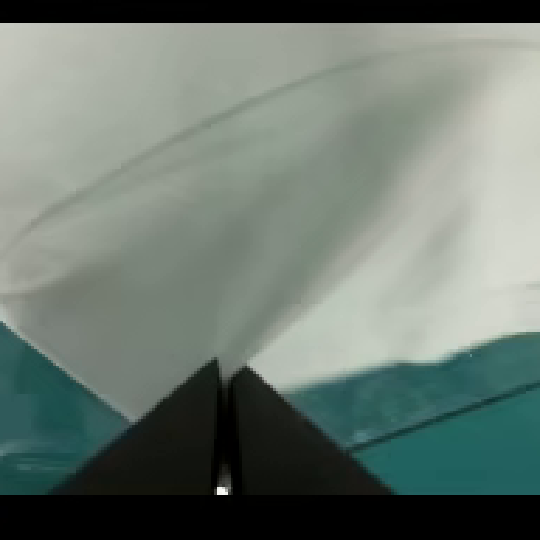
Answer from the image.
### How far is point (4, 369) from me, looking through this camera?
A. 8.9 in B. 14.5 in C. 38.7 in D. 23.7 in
A

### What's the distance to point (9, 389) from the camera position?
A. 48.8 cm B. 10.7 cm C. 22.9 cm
C

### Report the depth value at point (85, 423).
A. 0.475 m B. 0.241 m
B

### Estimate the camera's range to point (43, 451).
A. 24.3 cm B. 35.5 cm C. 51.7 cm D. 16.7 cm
A

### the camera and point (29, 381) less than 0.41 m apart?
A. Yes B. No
A

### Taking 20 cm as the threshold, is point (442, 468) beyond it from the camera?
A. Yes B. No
A

